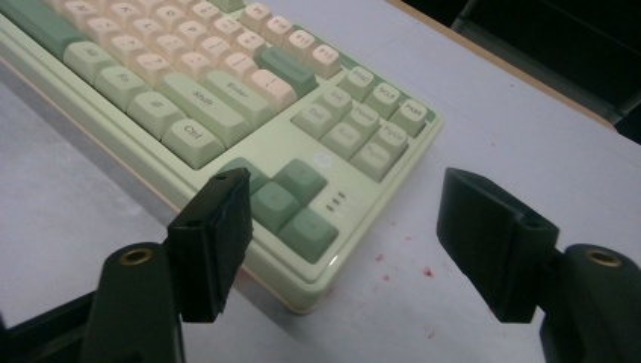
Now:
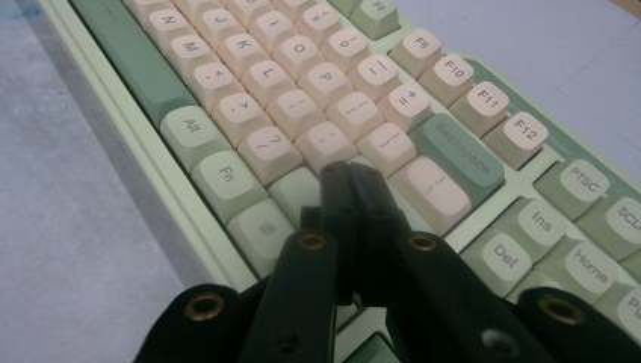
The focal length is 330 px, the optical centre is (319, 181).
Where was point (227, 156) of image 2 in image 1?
[121, 69]
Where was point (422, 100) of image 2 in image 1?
[259, 40]
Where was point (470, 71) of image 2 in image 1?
[290, 25]
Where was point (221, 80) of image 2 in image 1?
[110, 28]
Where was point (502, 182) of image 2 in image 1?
[317, 84]
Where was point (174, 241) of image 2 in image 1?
[84, 141]
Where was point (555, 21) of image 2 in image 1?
[366, 19]
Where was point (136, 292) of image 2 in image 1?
[56, 171]
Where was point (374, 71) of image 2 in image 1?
[225, 25]
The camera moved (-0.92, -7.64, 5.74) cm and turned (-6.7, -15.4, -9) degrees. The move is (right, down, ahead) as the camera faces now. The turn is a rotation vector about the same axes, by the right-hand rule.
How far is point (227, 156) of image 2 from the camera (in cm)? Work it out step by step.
In image 1: (121, 69)
Lens distortion: small
With the camera's turn undone = (121, 69) rotated by (6.7, 15.4, 9) degrees = (241, 17)
Disparity in y = 17 − 156 = -139 px
Pixels from centre = 17 − 181 = -164 px
Depth = (focal length × move down − pixels from centre × move ahead) / disparity = (330 × (-7.64) − (-164) × 5.74) / (-139) = (-2521.2 − (-941.36)) / (-139) = -1579.84 / (-139) = 11.4 cm
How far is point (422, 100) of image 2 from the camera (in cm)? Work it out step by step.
In image 1: (259, 40)
Lens distortion: small
With the camera's turn undone = (259, 40) rotated by (6.7, 15.4, 9) degrees = (375, -9)
Disparity in y = -9 − 100 = -109 px
Pixels from centre = -9 − 181 = -190 px
Depth = (focal length × move down − pixels from centre × move ahead) / disparity = (330 × (-7.64) − (-190) × 5.74) / (-109) = (-2521.2 − (-1090.6)) / (-109) = -1430.6 / (-109) = 13.1 cm
